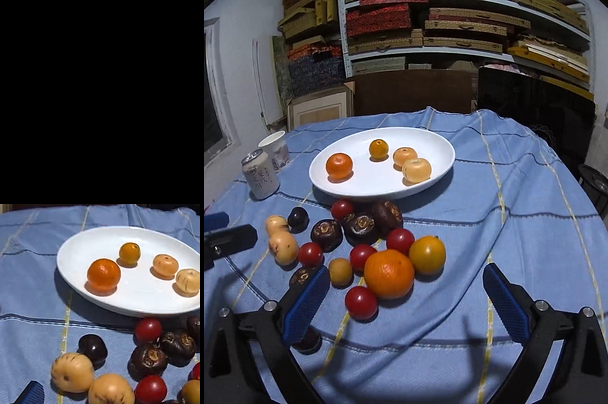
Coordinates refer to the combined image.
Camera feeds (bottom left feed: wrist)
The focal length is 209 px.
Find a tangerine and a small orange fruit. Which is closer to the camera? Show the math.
Tangerine: pixel (104, 275), depth ~ 26.3 cm
Small orange fruit: pixel (129, 253), depth ~ 32.3 cm
Depths: 26.3 < 32.3
Closer to the camera: tangerine
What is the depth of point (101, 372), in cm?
21.6
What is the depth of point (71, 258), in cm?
31.6
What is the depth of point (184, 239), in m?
0.469
